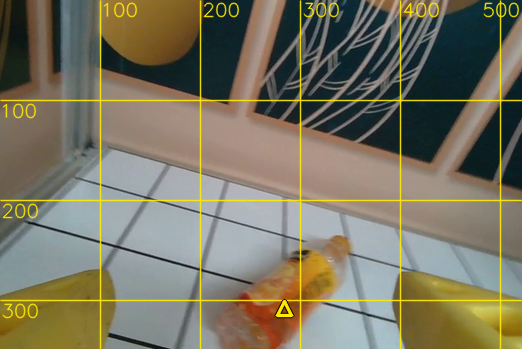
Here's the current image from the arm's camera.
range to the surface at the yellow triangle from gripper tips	23 centimetres
